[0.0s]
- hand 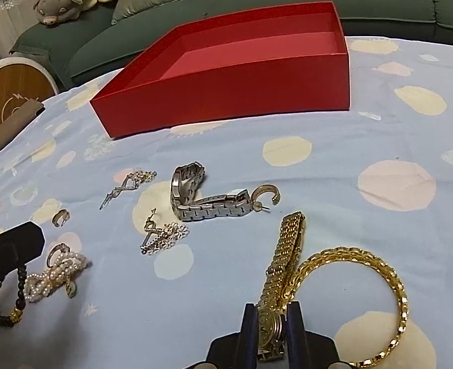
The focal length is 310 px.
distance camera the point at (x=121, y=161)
~0.271 m.
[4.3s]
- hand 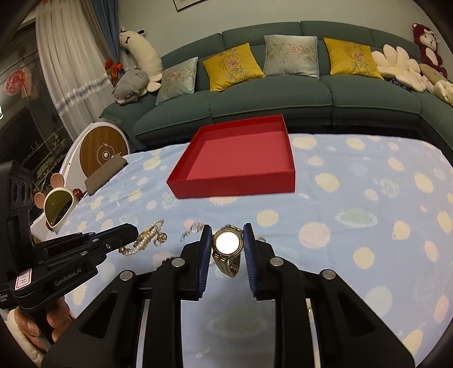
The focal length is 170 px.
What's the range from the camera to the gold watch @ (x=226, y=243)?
~0.121 m.
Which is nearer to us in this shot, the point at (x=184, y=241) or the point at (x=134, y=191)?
The point at (x=184, y=241).
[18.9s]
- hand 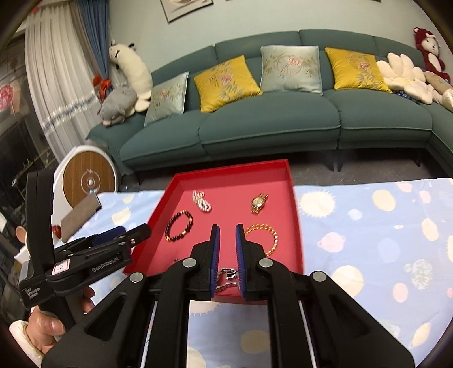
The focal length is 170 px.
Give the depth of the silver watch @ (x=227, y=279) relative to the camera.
~0.210 m.
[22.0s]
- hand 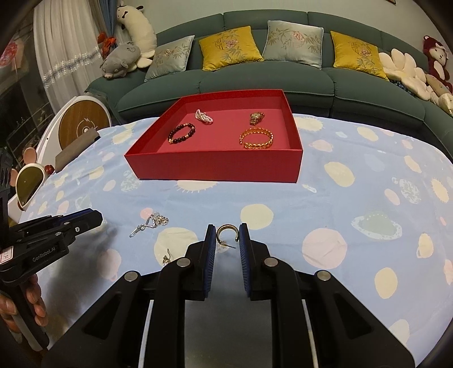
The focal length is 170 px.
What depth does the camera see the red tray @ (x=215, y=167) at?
~0.210 m.
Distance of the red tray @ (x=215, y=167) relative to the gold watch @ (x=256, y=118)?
~0.167 m.
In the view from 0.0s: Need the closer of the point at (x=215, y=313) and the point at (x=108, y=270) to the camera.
The point at (x=215, y=313).
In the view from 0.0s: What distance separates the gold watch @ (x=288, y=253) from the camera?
~0.144 m.
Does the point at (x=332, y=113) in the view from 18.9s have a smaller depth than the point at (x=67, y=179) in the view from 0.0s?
No.
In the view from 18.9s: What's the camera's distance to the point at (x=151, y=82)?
~1.449 m.
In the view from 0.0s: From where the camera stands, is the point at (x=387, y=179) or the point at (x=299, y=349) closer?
The point at (x=299, y=349).
